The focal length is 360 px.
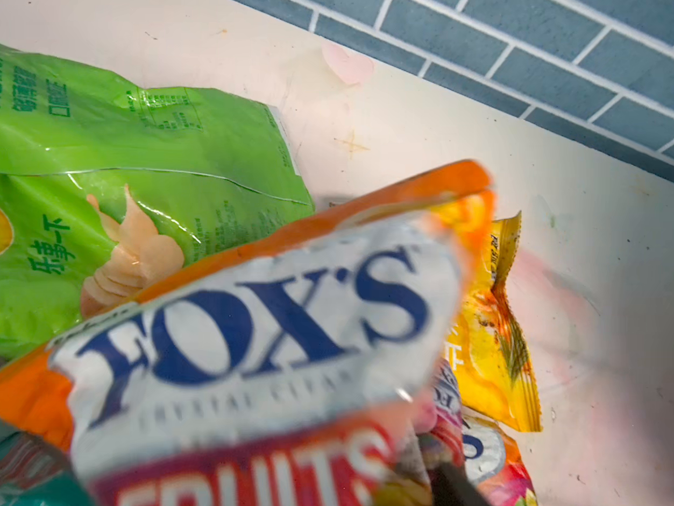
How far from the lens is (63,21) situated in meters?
0.26

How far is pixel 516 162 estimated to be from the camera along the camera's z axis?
1.163ft

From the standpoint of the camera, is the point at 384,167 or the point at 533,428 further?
the point at 384,167

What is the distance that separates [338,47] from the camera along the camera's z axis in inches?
13.55

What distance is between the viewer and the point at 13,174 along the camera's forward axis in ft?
0.40

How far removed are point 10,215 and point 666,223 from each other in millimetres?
519

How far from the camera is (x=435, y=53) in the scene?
372mm

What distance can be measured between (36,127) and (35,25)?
19.8 centimetres

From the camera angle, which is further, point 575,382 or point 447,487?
point 575,382

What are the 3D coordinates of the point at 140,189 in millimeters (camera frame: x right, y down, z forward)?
(-77, -23, 136)

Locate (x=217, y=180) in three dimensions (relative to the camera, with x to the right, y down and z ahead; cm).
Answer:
(-5.5, -3.0, 16.0)

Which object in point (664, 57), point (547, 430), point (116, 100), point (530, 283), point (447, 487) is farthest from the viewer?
point (664, 57)

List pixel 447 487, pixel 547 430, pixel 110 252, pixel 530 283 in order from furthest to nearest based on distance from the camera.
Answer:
pixel 530 283 > pixel 547 430 > pixel 110 252 > pixel 447 487

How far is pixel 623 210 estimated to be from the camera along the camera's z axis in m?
0.38

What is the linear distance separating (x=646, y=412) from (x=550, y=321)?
3.45 inches

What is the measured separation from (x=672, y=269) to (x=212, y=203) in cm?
41.9

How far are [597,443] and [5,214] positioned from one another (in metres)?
0.35

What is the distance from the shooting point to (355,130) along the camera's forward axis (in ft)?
1.00

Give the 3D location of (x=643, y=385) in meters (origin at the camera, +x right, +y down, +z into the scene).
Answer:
(0.227, 0.093, 0.289)

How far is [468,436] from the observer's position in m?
0.18

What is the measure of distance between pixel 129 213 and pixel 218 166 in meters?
0.05

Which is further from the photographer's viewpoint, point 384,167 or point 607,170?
point 607,170

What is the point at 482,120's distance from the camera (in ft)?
1.20
